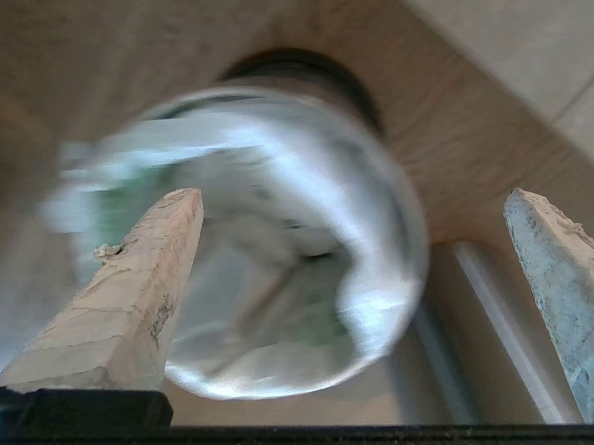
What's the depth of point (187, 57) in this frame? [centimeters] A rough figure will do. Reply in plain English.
Point (187, 57) is at a depth of 48 centimeters.
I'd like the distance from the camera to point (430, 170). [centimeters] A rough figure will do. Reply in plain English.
Measured from the camera, point (430, 170) is 53 centimeters away.
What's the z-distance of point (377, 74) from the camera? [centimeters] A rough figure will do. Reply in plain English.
Point (377, 74) is at a depth of 47 centimeters.
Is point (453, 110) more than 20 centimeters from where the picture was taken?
yes
